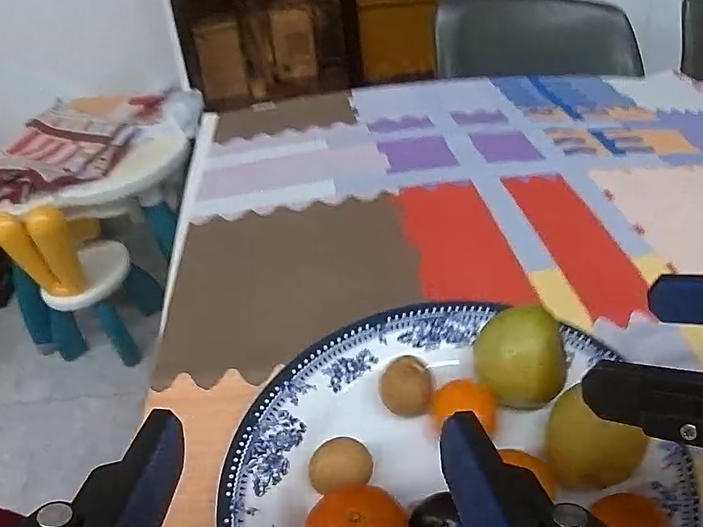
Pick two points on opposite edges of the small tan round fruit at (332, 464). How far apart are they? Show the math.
True span ≈ 2.7 cm
Edges: (309, 470), (371, 456)
Apparent span = sqrt((371 - 309)^2 + (470 - 456)^2) = 64 px
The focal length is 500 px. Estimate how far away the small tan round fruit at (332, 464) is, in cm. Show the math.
Distance = focal length * true span / apparent span = 500 * 2.7 / 64 = 21.1 cm
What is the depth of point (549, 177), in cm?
38.7
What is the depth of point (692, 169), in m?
0.38
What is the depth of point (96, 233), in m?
1.26
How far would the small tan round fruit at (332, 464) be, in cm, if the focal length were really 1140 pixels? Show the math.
Distance = focal length * true span / apparent span = 1140 * 2.7 / 64 = 48.1 cm
